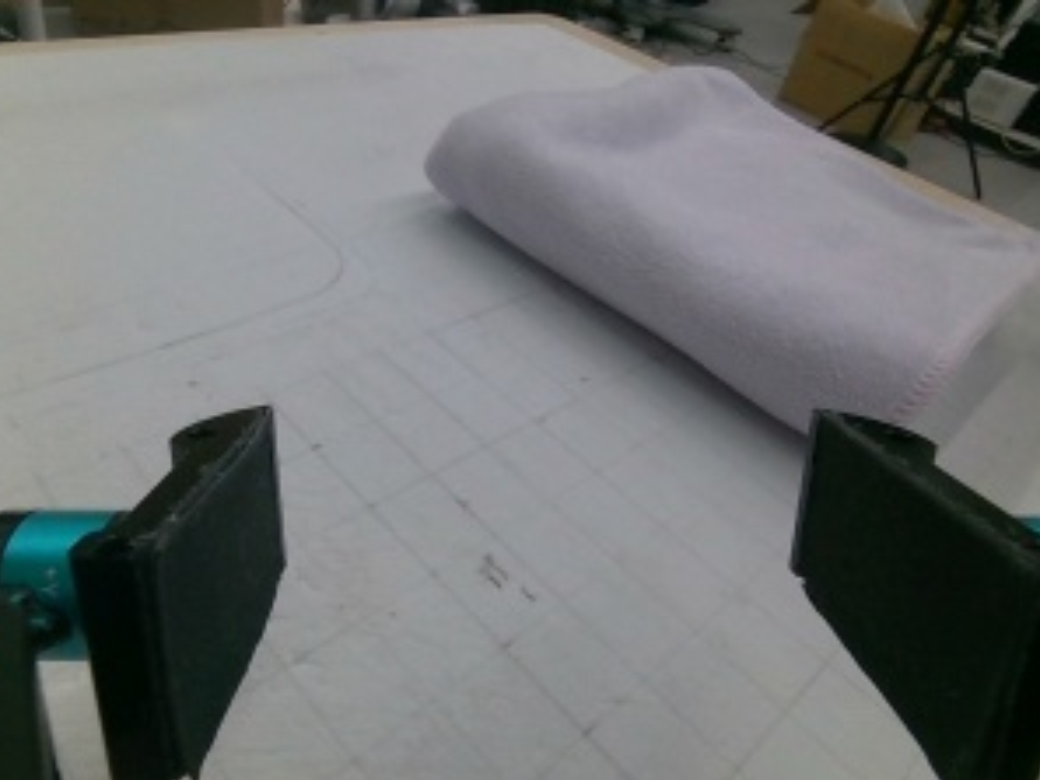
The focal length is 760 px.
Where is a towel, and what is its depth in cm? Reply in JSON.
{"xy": [758, 225], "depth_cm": 25.6}
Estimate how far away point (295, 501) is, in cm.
17.9
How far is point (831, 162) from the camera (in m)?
0.321
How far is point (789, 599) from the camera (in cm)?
18.3
